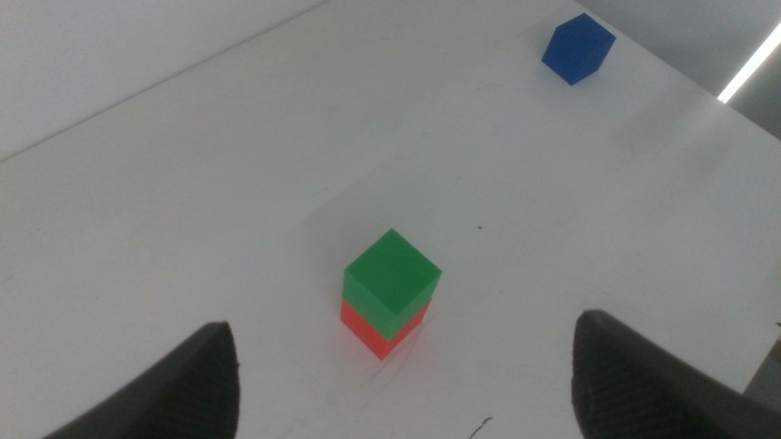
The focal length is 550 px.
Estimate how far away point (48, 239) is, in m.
0.507
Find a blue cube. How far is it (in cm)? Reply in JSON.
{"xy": [581, 40], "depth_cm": 63.6}
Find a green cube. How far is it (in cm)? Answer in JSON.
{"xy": [392, 276], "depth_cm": 37.5}
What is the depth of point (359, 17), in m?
0.705
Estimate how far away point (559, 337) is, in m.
0.486
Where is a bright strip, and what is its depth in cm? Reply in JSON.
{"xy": [763, 53], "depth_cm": 71.7}
